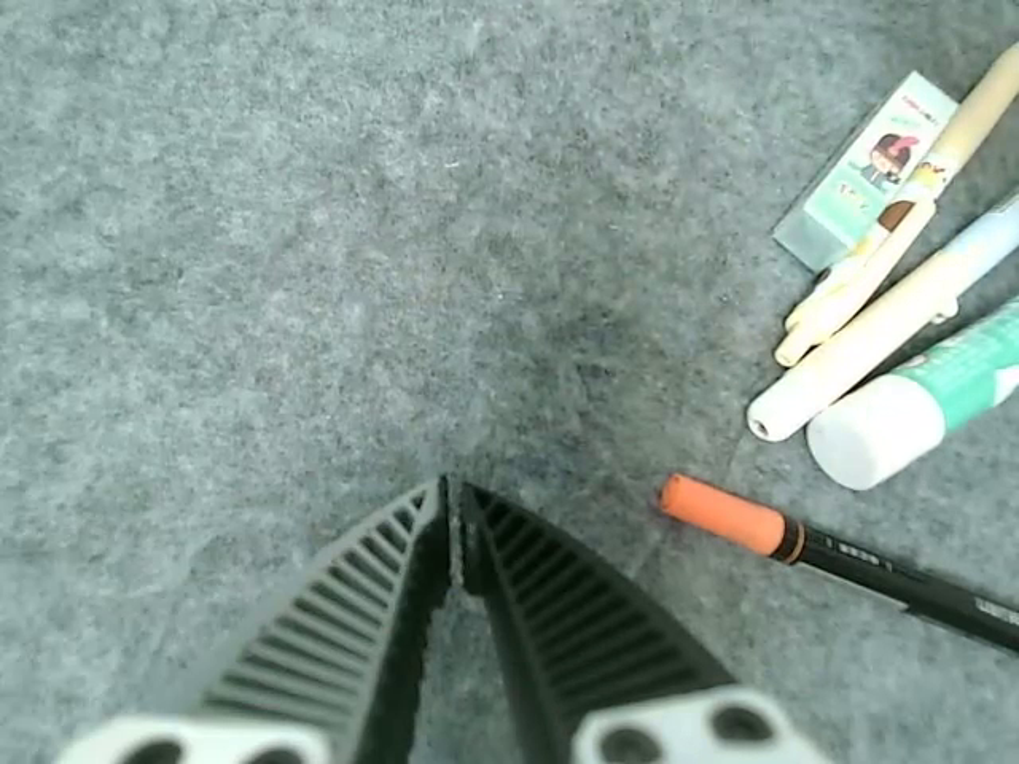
- Estimate the distance between the camera and the green-and-white glue stick. I need it in mm. Roughly is fine. Leave out the unit.
= 161
- For a two-finger grasp, how wide is the eraser (mm)? Roughly is fine. Leave out the unit.
= 16
- Depth of the white tube from the viewer (mm)? Roughly is fine. Leave out the unit.
= 168
- Tell me the distance from the camera to the eraser. I need it in mm. Roughly is fine. Leave out the unit.
= 183
- The white tube located at (844, 366) is how far from the eraser located at (868, 167) (mm)? Roughly is fine. Leave out the unit.
= 55
